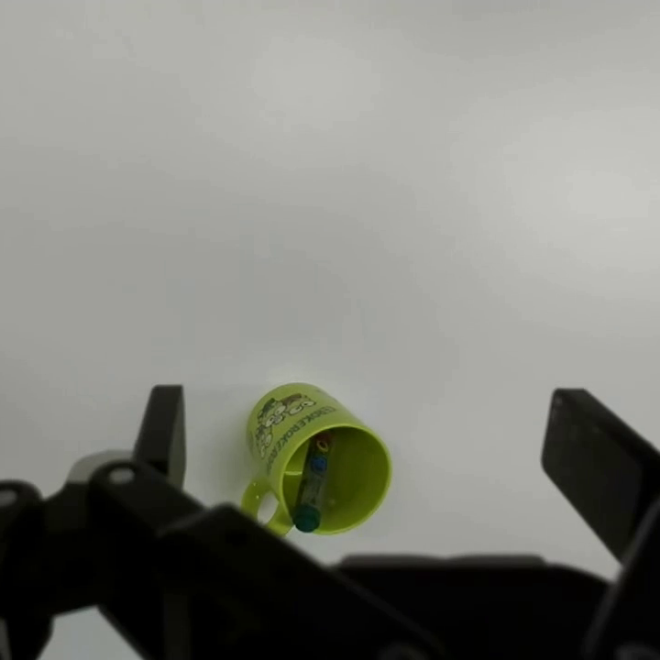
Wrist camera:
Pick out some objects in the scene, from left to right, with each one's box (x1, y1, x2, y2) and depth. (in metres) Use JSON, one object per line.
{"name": "green mug", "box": [241, 383, 391, 534], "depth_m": 0.493}
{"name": "green marker", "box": [293, 434, 332, 533], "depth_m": 0.457}

